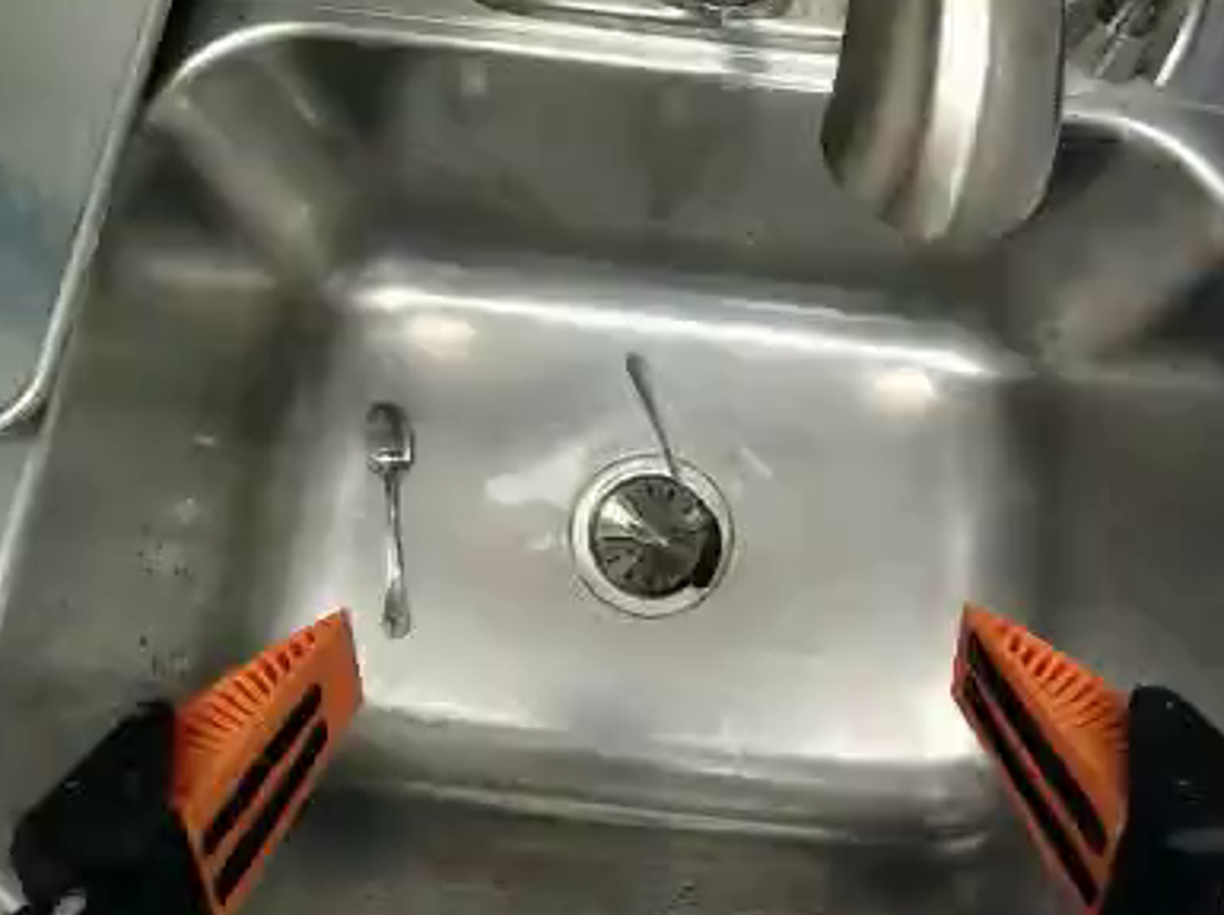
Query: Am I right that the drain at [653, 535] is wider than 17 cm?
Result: no
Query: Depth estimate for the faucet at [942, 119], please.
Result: 15.5 cm
